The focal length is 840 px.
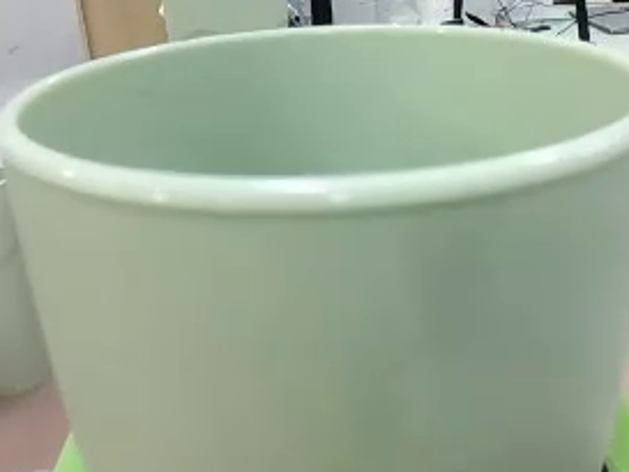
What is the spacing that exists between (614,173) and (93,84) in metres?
0.072

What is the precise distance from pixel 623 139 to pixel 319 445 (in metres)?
0.041

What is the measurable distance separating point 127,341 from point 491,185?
0.037 meters

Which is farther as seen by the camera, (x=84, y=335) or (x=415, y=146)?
(x=415, y=146)

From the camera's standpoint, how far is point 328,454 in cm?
8.0

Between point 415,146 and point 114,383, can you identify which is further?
point 415,146

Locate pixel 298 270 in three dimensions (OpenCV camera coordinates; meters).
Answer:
(-0.001, 0.003, 0.070)

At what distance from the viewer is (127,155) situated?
0.396 feet

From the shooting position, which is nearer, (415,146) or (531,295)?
(531,295)

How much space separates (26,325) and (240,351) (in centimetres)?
55.7

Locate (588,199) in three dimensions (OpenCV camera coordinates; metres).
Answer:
(0.026, -0.003, 0.075)

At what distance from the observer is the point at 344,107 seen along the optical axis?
132mm

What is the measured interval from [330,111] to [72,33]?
11.535 feet

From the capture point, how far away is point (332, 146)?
0.135 m

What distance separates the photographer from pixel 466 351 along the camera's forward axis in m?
0.076

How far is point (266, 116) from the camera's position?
13.2 centimetres

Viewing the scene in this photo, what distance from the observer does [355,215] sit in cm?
6.8

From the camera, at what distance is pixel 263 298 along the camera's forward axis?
0.072 metres

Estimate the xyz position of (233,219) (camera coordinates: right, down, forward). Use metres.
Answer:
(-0.007, -0.001, 0.069)

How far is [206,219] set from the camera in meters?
0.069
